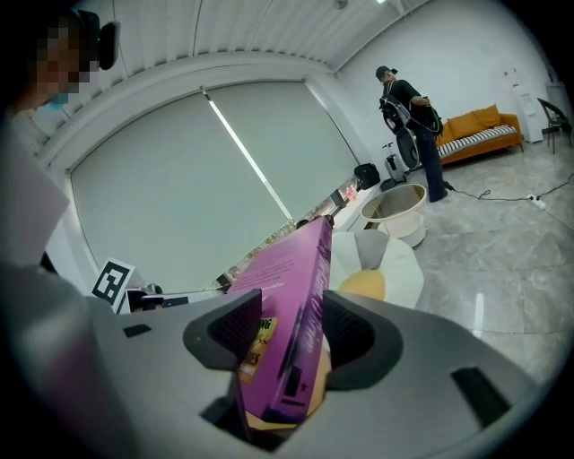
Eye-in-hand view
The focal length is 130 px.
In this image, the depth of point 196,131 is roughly 0.96 metres.
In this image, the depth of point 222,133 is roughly 1.08 metres.
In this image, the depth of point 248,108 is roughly 1.21 metres.
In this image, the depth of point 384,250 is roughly 0.82 metres.
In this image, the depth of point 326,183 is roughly 1.61 metres.
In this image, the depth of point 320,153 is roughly 1.63 metres.
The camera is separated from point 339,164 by 1.79 metres.
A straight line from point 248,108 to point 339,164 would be 1.38 metres long.
